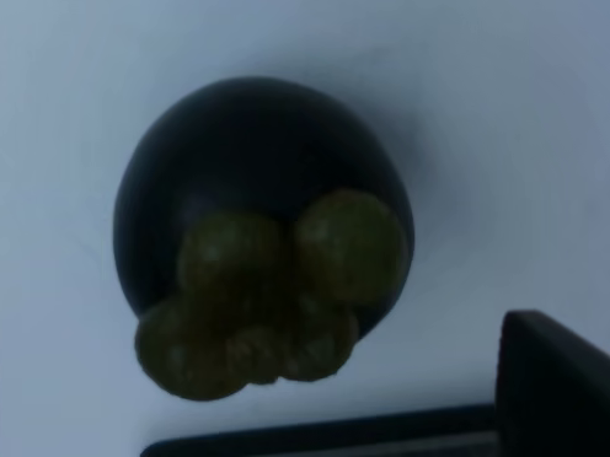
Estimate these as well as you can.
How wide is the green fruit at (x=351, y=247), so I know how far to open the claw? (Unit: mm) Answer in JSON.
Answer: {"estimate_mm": 18}
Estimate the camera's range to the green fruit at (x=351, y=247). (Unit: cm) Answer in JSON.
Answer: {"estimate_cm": 12.5}
